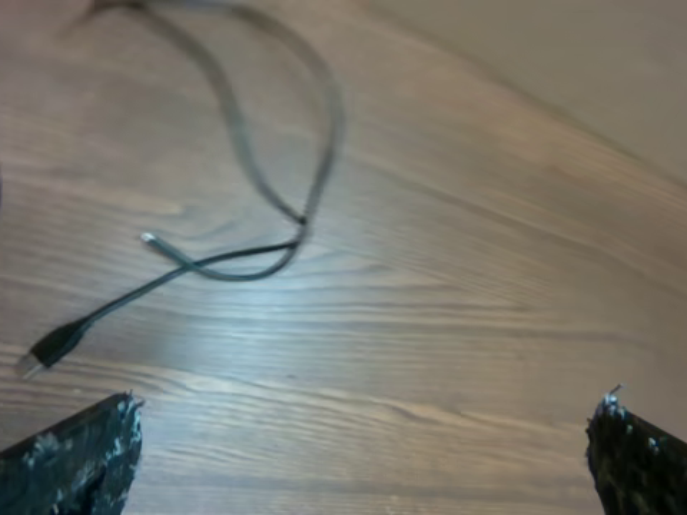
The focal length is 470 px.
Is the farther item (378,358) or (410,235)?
(410,235)

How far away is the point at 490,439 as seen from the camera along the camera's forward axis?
46.4 cm

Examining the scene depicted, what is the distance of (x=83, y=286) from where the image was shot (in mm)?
332

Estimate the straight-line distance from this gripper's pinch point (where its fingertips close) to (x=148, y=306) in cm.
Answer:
29.2

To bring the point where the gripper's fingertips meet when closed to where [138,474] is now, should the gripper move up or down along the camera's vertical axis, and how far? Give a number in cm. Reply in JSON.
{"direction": "down", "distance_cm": 11.7}

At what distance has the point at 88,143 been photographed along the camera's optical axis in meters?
0.344

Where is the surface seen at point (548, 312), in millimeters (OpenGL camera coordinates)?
(237, -63, -521)

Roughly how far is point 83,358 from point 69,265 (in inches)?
2.54

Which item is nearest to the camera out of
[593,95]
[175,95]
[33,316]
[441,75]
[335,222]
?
[33,316]

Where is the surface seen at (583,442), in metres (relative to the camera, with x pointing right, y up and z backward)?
(0.278, -0.215, -0.519)

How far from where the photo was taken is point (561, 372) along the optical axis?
0.518m

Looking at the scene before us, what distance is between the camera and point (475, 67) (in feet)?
1.703

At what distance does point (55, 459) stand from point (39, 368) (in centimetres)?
29.2

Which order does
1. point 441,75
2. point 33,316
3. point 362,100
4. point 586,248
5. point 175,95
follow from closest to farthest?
point 33,316
point 175,95
point 362,100
point 441,75
point 586,248

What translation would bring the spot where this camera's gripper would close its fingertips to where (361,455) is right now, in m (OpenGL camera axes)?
(0.011, -0.138, -0.307)

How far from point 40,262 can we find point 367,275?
24.8 cm

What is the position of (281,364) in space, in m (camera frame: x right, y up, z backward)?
(-0.050, -0.087, -0.383)

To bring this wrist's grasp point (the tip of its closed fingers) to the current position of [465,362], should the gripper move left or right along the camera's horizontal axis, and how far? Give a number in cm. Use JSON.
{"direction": "right", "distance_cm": 11.9}

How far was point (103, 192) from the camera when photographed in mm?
344

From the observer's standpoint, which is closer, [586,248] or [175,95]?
[175,95]

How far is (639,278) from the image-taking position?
602 millimetres

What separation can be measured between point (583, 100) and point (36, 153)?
1.827 feet

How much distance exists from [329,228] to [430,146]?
0.483ft

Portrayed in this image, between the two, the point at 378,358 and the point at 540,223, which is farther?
the point at 540,223

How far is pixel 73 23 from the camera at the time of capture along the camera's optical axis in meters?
0.350

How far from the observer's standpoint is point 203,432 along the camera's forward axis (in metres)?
0.352

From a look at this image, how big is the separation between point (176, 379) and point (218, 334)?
4.4cm
